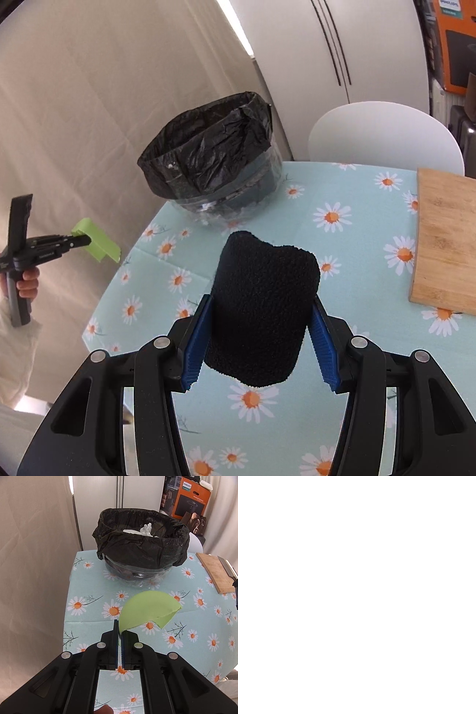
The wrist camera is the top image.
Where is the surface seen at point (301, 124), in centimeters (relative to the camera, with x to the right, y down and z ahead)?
(41.4, -77.2, 135.3)

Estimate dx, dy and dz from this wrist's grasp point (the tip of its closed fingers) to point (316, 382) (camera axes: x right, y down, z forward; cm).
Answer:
(7.4, 12.5, 7.9)

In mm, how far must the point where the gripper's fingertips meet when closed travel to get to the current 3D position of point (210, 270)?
262

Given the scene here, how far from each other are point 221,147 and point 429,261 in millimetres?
310

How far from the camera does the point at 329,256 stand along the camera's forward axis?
300 mm

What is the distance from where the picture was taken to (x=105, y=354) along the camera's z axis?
0.216ft

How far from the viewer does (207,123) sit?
18.23 inches

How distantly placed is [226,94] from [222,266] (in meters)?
1.14

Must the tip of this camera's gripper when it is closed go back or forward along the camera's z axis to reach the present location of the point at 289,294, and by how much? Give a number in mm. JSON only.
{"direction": "back", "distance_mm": 33}

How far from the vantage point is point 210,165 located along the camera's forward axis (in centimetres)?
29.2

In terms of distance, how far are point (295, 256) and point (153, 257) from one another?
440mm

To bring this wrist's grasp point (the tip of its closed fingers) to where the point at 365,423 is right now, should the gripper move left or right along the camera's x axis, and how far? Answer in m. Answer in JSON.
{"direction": "right", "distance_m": 0.019}

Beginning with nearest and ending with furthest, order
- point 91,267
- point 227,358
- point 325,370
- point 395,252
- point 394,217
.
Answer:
point 325,370, point 227,358, point 395,252, point 394,217, point 91,267

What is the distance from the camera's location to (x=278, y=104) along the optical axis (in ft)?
4.26

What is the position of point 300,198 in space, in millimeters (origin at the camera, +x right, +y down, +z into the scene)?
(112, -73, 396)

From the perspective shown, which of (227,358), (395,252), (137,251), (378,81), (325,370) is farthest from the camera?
(378,81)

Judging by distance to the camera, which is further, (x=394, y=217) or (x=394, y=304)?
(x=394, y=217)

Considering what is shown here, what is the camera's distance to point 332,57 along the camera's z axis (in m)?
0.85

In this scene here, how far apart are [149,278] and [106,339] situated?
0.571 feet

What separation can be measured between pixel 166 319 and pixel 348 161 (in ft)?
1.71

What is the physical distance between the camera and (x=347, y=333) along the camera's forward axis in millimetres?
77

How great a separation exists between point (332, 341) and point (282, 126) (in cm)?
161.6

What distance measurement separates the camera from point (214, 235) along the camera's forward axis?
43.3 centimetres

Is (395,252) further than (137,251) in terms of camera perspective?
No

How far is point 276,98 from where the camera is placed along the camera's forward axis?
4.163 feet

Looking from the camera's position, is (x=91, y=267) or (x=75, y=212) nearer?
(x=75, y=212)

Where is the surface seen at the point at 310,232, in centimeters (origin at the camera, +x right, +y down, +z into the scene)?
(11.2, -0.9, 34.0)
